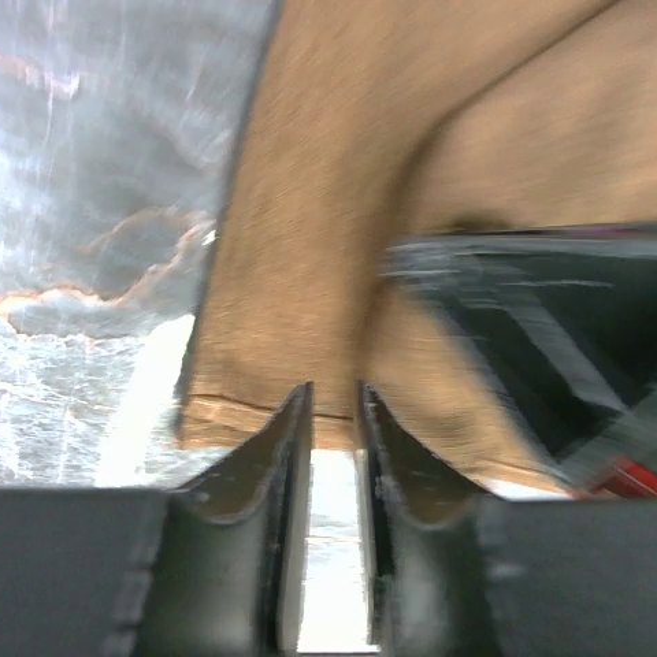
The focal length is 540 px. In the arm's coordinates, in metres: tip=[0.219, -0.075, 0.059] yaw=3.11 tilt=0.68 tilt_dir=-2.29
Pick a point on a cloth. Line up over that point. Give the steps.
Cloth: at (408, 117)
Going straight down, the gripper lands at: (263, 333)
Offset right in the image ≈ 0.059 m
Offset up in the image ≈ 0.073 m
Image right, in the arm's axes = (cos(yaw), sin(yaw)) = (cos(3.11), sin(3.11)) = (-1.000, 0.032)
Image up, in the arm's axes = (-sin(yaw), cos(yaw)) = (-0.032, -1.000)
Move = offset right × image right + offset up × image up = 0.059 × (-1.000, 0.032) + 0.073 × (-0.032, -1.000) = (-0.061, -0.071) m
New position = tip + move = (0.219, -0.075) + (-0.061, -0.071) = (0.158, -0.146) m
Length of the move = √((-0.061)² + (-0.071)²) = 0.094 m
Lined up before the move (within 0.02 m)? 0.094 ≥ 0.02, so no
